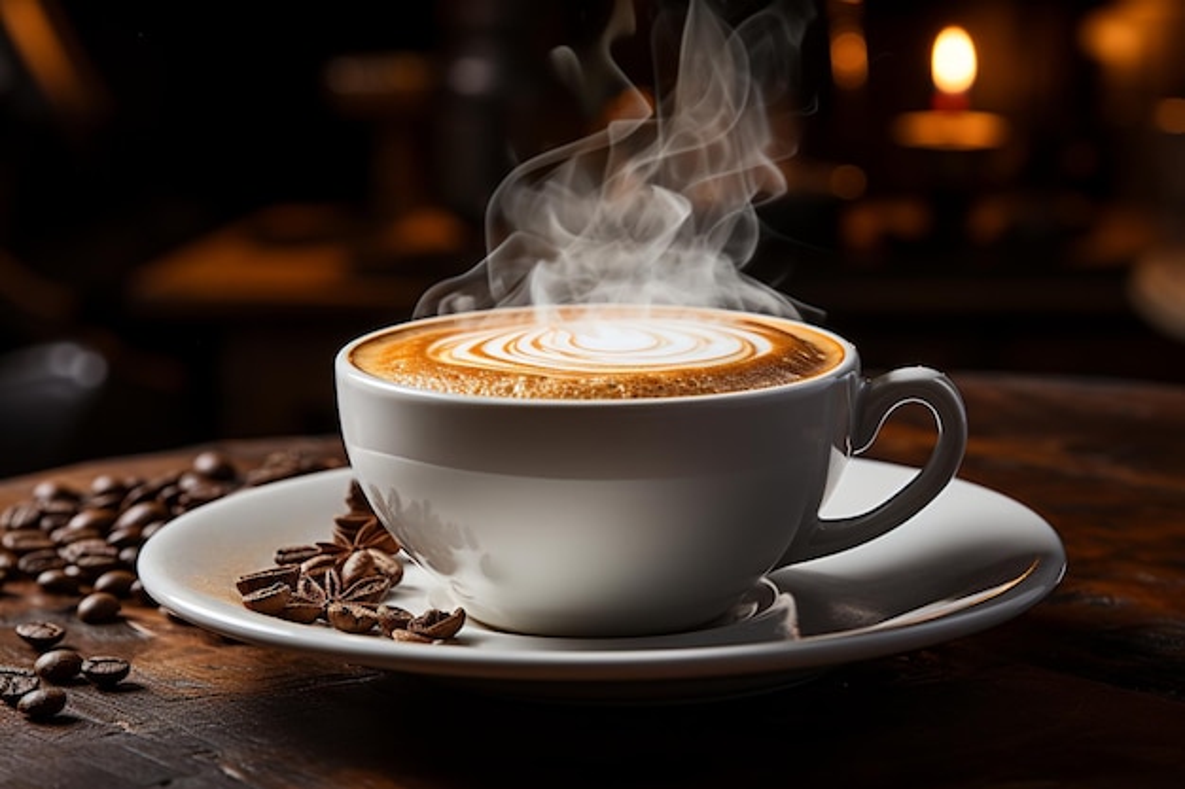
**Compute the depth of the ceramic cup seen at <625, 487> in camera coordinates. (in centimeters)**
The depth is 43.6cm.

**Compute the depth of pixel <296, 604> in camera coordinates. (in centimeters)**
The depth is 45.3cm.

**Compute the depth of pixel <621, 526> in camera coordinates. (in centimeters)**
The depth is 44.1cm.

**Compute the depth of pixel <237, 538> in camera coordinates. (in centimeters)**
The depth is 49.9cm.

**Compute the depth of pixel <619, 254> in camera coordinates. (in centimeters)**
The depth is 54.9cm.

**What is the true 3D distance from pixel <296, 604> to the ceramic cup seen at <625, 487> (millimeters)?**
approx 63mm

